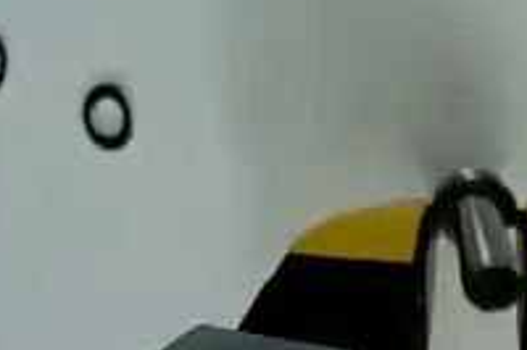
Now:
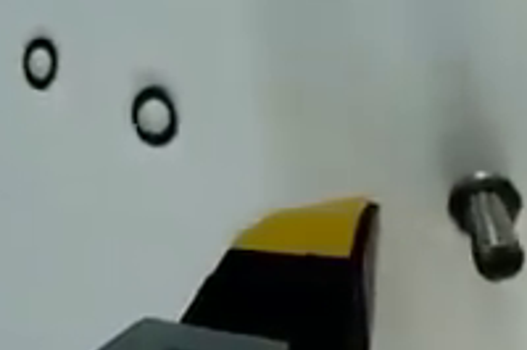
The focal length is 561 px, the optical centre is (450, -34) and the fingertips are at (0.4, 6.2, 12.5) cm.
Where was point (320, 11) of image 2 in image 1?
out of view
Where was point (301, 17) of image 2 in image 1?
[263, 1]
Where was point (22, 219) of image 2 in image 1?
out of view
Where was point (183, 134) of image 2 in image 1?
[138, 135]
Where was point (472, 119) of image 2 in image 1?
[456, 111]
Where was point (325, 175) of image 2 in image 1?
[299, 178]
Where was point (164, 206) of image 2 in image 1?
[122, 214]
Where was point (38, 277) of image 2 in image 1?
[2, 294]
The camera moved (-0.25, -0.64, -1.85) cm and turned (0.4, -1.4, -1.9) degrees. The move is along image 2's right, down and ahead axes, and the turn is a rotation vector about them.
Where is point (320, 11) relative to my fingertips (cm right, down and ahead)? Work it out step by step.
In image 1: out of view, so can't triangulate
Estimated depth ≈ 16.3 cm
Right of the camera = (x - centre x) · depth / focal length = (320 - 450) · 16.3 / 561 = -3.8 cm
Down from the camera = (y - centre y) · depth / focal length = (11 - (-34)) · 16.3 / 561 = 1.3 cm
Offset = (right, down, depth) - fingertips = (-3.8, 1.3, 16.3) - (0.4, 6.2, 12.5) = (-4.2, -4.9, 3.8) cm
If I closed now, would that point be between the fingertips? no
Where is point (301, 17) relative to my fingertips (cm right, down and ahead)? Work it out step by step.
In image 1: (263, 1)
Lens distortion: too large to triangulate
Estimated depth ≈ 16.3 cm
Right of the camera ≈ -4.5 cm
Down from the camera ≈ 1.5 cm
Offset = (right, down, depth) - fingertips = (-4.5, 1.5, 16.3) - (0.4, 6.2, 12.5) = (-4.9, -4.7, 3.8) cm
If I closed now, would that point be between the fingertips? no
